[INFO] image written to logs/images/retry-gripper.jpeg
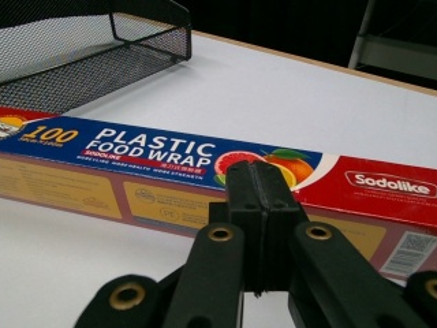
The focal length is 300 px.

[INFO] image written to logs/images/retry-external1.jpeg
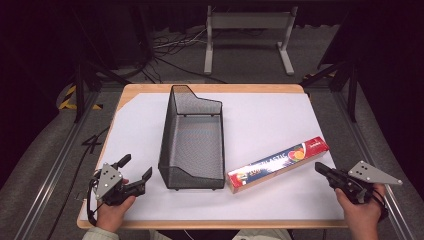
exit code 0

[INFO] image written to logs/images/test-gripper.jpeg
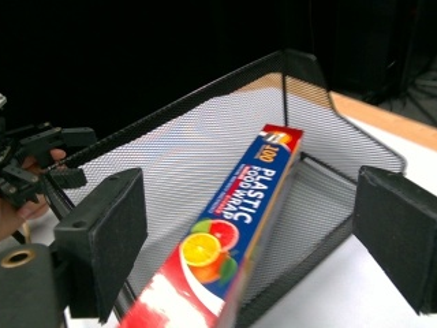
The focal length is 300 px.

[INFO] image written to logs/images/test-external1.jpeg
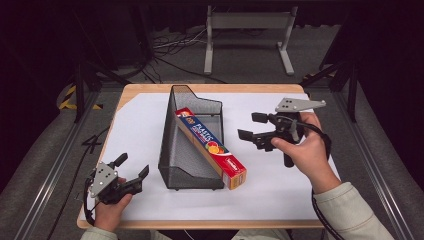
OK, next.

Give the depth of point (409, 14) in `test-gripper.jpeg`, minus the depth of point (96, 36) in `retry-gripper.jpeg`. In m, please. 0.774 meters
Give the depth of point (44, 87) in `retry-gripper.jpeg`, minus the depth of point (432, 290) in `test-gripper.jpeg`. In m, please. 0.220 meters
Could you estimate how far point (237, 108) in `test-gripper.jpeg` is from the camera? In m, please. 0.375 meters
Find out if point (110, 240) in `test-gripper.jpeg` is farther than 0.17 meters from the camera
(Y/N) N
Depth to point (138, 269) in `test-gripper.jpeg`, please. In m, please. 0.350 meters
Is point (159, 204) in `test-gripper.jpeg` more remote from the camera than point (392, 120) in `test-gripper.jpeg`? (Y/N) N
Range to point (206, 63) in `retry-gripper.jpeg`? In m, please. 0.461 meters
